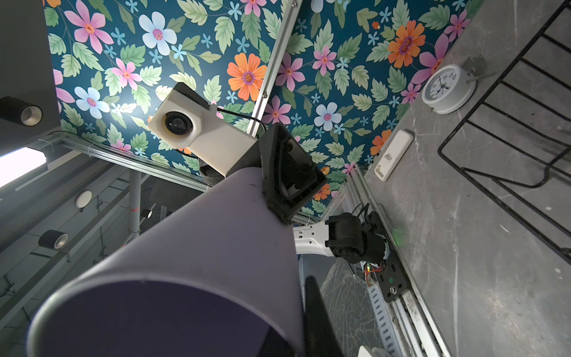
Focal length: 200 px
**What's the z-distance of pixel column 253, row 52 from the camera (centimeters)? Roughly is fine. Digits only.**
54

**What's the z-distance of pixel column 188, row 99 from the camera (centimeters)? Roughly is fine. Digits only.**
17

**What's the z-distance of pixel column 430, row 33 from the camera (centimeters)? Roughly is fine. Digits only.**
53

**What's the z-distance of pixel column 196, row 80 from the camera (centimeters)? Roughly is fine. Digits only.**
58

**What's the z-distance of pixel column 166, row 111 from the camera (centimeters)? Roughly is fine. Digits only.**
17

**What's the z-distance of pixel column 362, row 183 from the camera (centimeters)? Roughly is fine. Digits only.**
66

